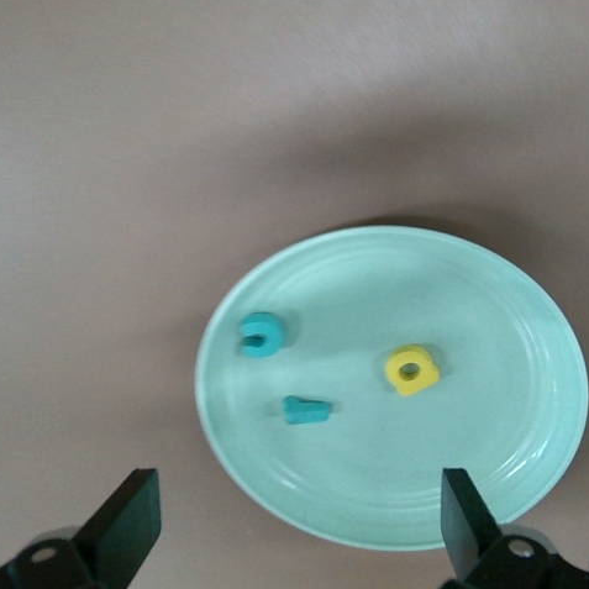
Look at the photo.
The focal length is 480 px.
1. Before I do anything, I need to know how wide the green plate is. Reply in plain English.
Looks like 19.6 centimeters.
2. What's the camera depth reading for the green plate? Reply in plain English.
Depth: 24.6 centimeters.
